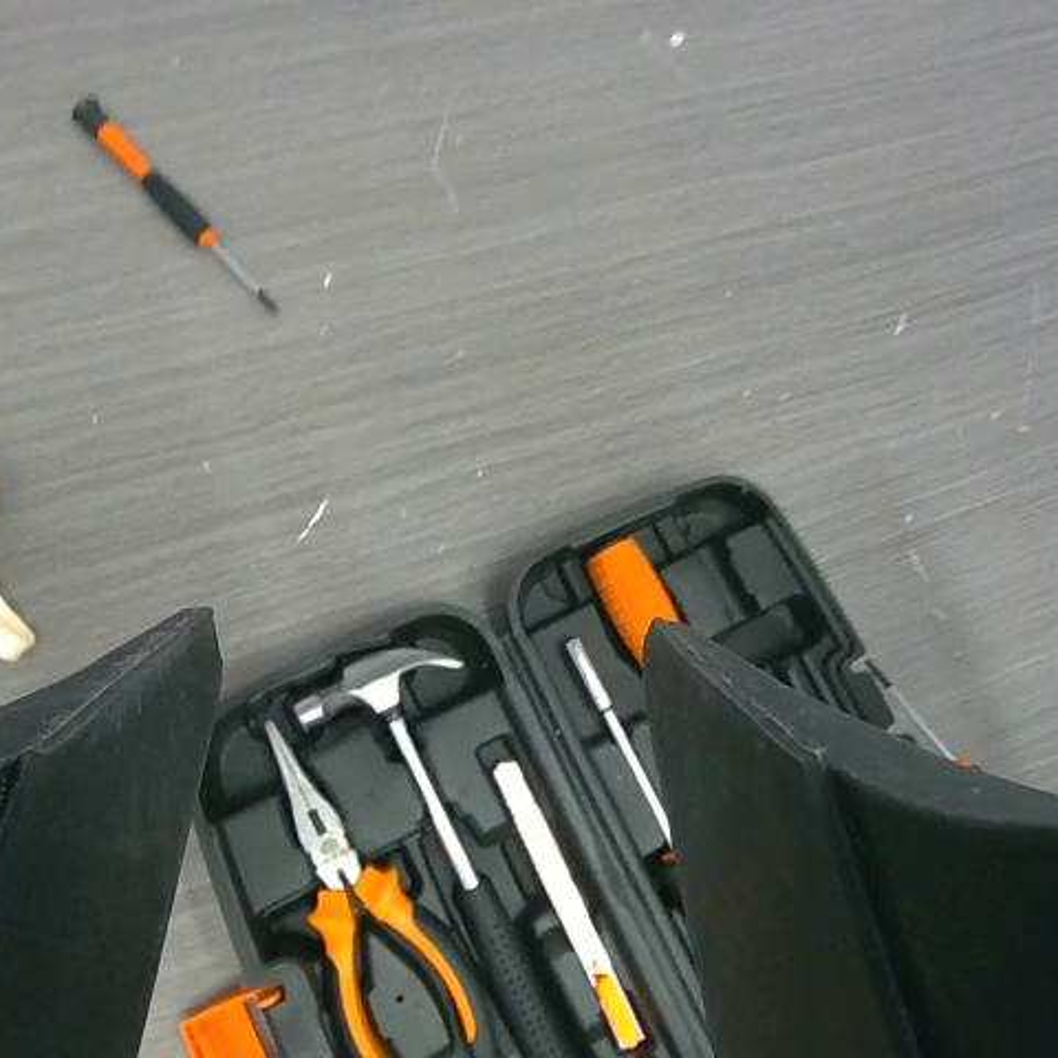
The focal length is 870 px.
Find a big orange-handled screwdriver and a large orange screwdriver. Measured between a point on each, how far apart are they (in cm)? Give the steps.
Big orange-handled screwdriver: at (91, 115), depth ≈ 42.7 cm
Large orange screwdriver: at (629, 585), depth ≈ 39.1 cm
Offset across the image ≈ 34.8 cm
Depth offset = 42.7 − 39.1 = 3.6 cm
Total distance = √(offset across the image² + depth offset²) = √(34.8² + 3.6²) = 35.0 cm
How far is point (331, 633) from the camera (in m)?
0.40
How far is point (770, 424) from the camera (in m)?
0.46
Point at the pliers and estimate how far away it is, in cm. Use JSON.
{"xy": [320, 832], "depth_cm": 35.3}
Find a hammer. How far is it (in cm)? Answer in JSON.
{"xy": [369, 684], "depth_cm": 36.9}
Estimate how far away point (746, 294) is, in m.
0.47
